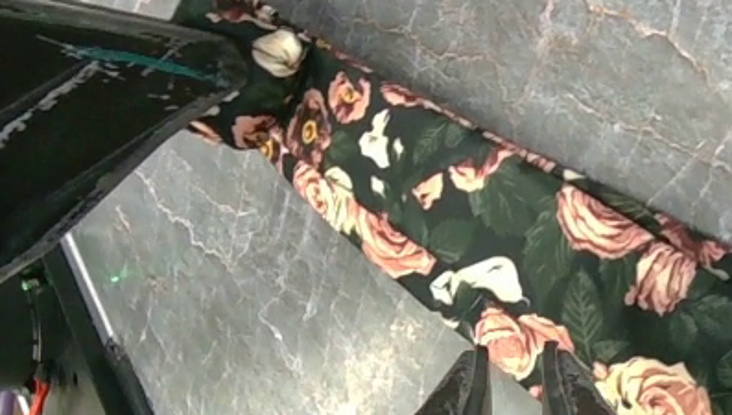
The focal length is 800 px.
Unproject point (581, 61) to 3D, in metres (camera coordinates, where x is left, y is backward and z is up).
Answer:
(-0.047, -0.172, 0.032)

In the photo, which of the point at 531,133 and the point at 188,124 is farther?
the point at 188,124

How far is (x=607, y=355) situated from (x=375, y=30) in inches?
4.59

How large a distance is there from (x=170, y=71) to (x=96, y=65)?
1.7 cm

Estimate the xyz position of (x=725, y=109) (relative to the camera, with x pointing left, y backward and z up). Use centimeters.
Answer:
(-6.8, -14.5, 1.9)

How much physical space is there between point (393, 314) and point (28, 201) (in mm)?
91

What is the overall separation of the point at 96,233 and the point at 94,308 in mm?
35

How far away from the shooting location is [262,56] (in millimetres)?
221

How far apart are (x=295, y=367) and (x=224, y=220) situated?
0.207ft

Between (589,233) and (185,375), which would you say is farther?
(185,375)

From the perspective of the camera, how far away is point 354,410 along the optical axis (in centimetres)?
23.7

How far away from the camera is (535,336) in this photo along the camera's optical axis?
6.72 inches

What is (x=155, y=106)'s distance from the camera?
21.1 centimetres

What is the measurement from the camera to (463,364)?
0.132 metres

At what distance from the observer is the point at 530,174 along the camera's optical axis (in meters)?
0.171

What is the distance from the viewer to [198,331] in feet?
1.023

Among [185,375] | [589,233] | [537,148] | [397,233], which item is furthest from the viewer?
[185,375]

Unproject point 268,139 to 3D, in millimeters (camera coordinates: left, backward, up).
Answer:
(27, -243, 19)

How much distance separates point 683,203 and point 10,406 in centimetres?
40.9

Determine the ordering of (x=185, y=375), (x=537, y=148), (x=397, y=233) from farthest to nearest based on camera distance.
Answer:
(x=185, y=375) > (x=397, y=233) > (x=537, y=148)

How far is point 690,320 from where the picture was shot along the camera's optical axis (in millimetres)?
138

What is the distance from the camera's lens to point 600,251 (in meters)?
0.155

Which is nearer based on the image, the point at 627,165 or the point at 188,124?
the point at 627,165
